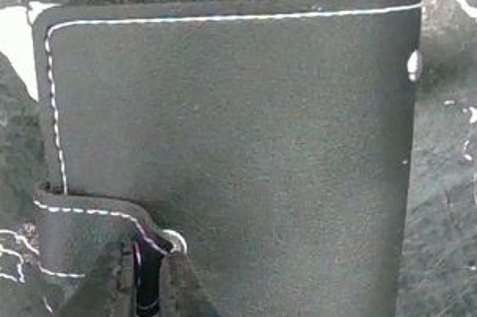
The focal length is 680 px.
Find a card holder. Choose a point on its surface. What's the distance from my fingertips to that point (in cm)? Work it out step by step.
Where the fingertips would meet: pixel (146, 265), depth ≈ 14.9 cm
Card holder: pixel (226, 94), depth ≈ 14.2 cm
Forward = object depth − fingertip depth = 14.2 − 14.9 = -0.7 cm
Right of the fingertips ≈ 1.7 cm
Down from the fingertips ≈ -3.6 cm
Straight-line distance = √(forward² + right² + down²) = √((-0.7)² + 1.7² + (-3.6)²) = 4.0 cm
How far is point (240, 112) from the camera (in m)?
0.143
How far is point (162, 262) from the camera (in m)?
0.132
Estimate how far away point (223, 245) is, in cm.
15.2
